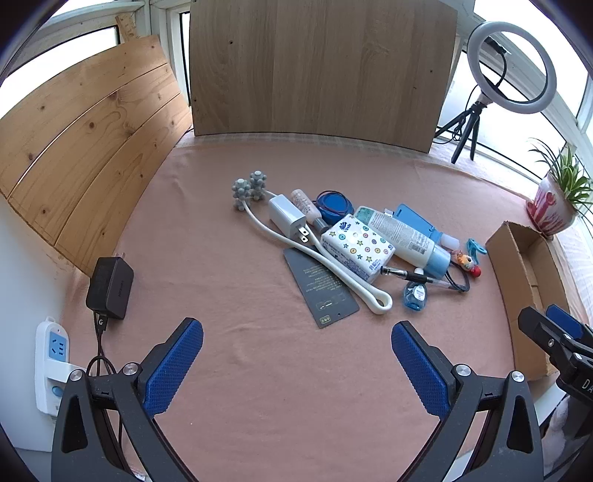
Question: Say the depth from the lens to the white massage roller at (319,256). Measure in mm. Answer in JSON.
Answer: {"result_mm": 262}

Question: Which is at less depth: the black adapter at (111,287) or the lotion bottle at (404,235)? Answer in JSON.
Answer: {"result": "black adapter"}

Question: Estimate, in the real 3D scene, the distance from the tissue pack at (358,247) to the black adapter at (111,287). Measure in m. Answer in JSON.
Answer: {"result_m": 0.290}

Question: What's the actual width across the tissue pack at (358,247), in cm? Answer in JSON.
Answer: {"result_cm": 7.5}

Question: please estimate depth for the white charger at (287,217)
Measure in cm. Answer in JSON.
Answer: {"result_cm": 26.8}

